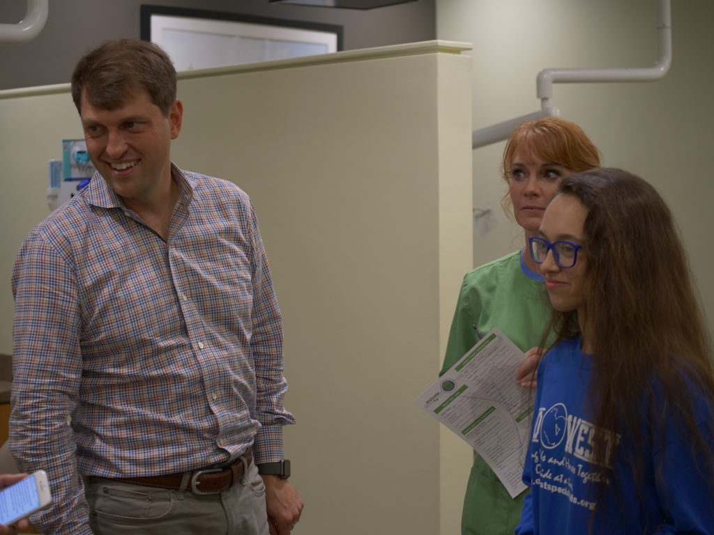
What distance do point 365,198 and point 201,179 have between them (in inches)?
43.0

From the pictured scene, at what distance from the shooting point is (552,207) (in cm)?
134

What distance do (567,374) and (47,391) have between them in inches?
33.4

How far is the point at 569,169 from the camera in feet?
5.91

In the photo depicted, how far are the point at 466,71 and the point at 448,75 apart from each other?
0.07 m

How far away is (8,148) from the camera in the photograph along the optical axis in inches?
154

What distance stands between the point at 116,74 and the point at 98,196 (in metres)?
0.22

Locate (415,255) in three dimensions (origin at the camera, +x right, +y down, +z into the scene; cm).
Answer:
(18, -4, 275)

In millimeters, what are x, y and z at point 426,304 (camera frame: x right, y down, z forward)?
(213, 115, 2734)

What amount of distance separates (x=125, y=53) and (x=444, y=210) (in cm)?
131

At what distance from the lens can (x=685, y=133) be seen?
4043 millimetres

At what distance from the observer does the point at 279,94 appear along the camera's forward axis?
3.02 metres

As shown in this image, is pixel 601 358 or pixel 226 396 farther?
pixel 226 396

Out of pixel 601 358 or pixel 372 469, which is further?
pixel 372 469

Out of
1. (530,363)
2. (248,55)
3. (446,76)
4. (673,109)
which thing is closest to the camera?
(530,363)

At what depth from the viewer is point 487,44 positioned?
493cm

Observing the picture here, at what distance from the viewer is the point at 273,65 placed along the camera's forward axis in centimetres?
303

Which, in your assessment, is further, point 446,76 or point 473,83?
point 473,83

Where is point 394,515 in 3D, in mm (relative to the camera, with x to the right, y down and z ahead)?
(120, 796, 2857)

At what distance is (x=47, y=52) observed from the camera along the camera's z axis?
14.0 ft

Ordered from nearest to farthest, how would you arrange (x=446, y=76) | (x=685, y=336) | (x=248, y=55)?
(x=685, y=336)
(x=446, y=76)
(x=248, y=55)

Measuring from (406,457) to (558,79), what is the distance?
158 cm

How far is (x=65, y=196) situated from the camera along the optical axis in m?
3.69
